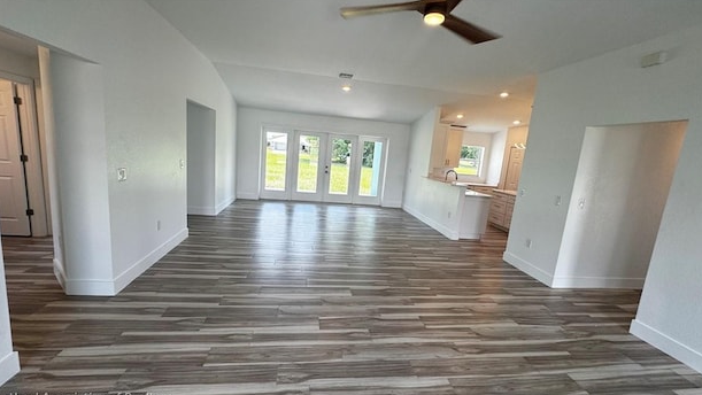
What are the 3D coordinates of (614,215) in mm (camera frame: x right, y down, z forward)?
(3104, 211, 3480)

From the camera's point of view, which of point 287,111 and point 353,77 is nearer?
point 353,77

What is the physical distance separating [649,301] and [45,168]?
6964mm

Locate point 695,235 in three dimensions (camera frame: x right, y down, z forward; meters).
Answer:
(2.69, 0.30, 2.31)

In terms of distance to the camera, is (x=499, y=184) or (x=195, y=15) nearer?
(x=195, y=15)

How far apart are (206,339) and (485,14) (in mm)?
3461

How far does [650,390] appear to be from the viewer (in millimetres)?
2002

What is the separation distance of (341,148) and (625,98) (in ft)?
19.8

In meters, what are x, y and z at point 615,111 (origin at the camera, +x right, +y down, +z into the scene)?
(2.67, -0.87, 2.99)

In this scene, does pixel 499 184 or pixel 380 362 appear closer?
pixel 380 362

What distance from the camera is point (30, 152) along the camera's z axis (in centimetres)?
374

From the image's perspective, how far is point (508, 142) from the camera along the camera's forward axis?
802cm

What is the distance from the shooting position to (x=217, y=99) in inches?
213

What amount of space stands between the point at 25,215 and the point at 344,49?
476 centimetres

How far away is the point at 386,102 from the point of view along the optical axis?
6.44 meters

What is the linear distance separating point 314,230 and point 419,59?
3236 millimetres

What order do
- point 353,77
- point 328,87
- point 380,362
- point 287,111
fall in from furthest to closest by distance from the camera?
point 287,111
point 328,87
point 353,77
point 380,362

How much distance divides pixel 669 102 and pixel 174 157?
5.20 meters

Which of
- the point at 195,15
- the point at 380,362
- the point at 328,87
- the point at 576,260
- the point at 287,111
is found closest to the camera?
the point at 380,362

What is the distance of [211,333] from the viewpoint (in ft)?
7.23

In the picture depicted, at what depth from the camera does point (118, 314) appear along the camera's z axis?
7.68 feet

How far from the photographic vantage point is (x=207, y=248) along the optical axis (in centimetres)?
398

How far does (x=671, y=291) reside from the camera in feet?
8.05
